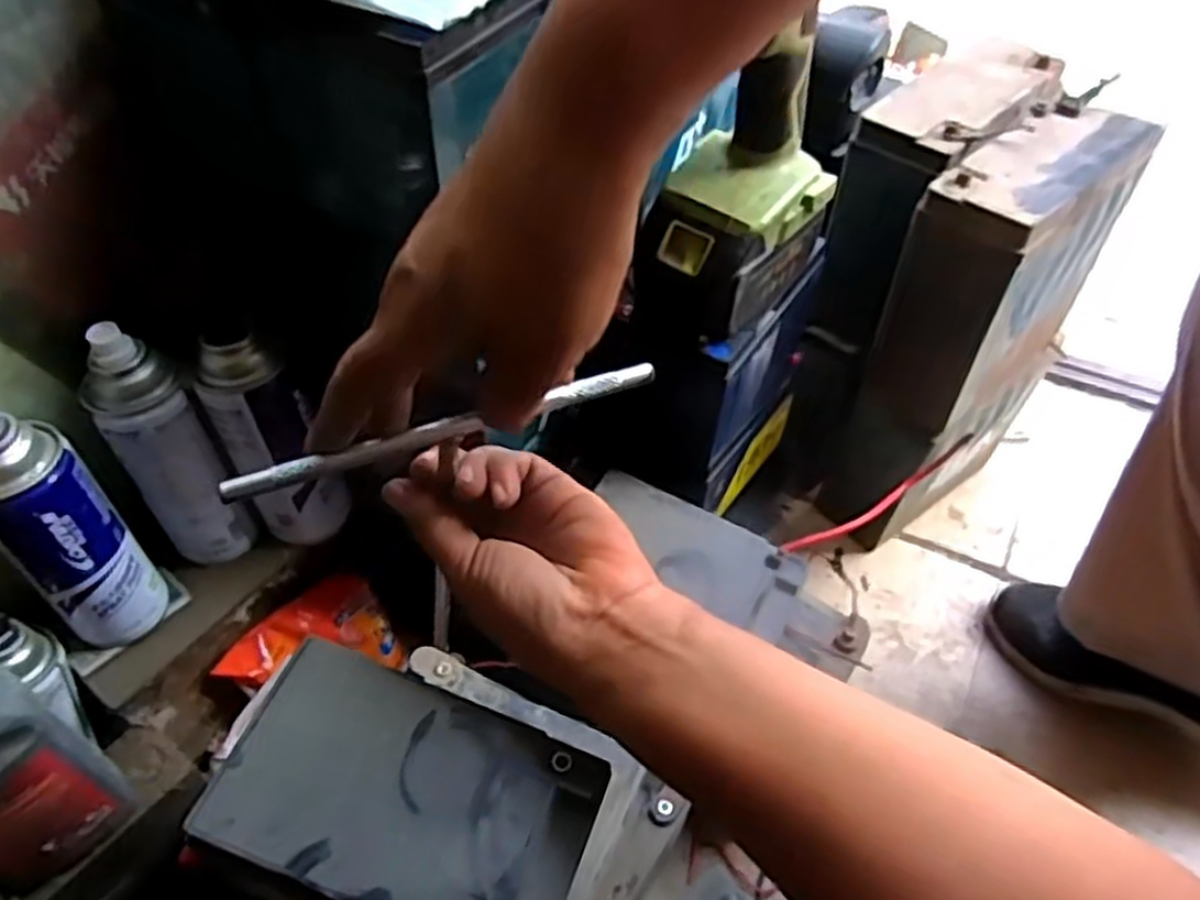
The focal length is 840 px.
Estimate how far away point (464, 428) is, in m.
0.333
